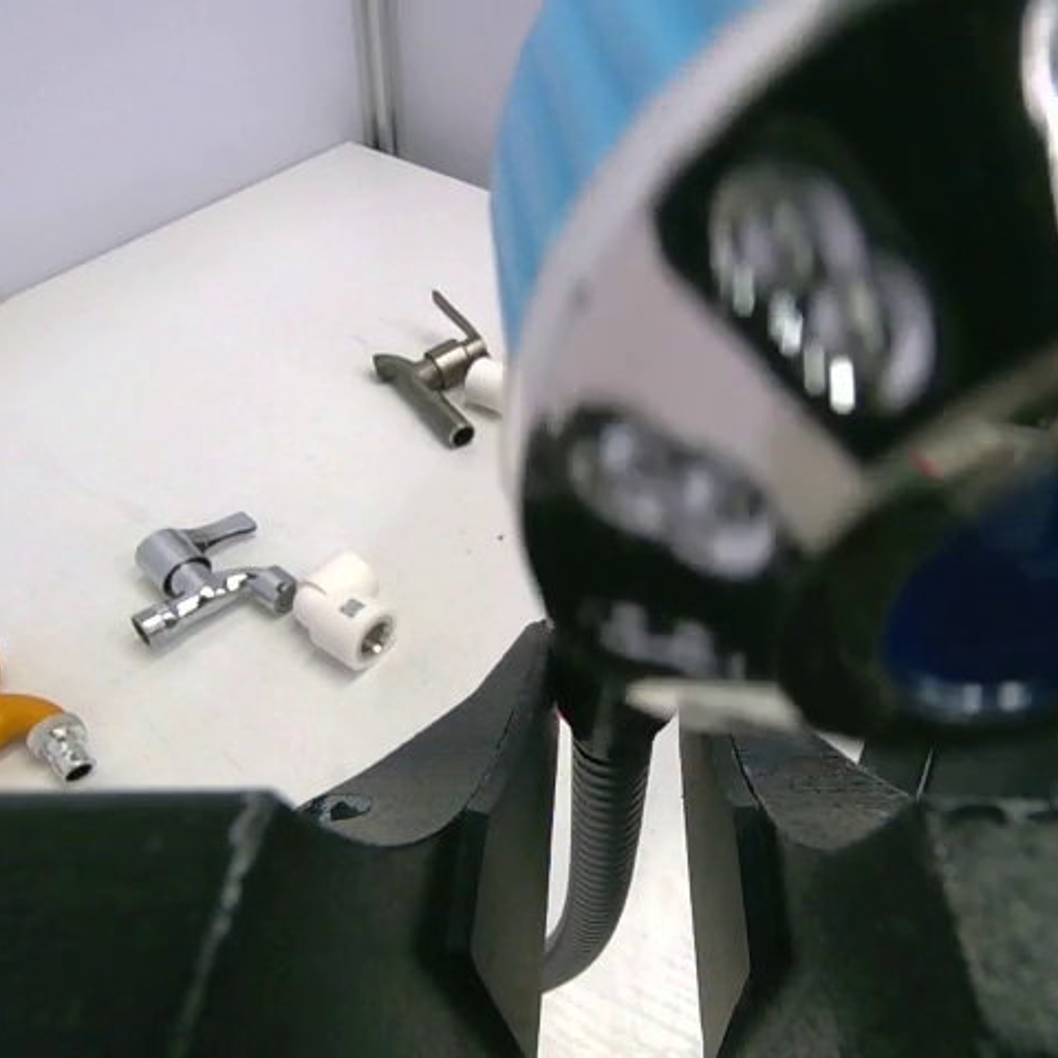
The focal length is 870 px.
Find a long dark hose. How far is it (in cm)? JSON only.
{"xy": [609, 787], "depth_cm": 14.9}
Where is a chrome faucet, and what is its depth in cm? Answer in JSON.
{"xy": [173, 556], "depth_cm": 47.5}
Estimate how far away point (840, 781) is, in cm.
8.2
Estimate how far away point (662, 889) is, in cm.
41.0
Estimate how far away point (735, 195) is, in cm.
6.3
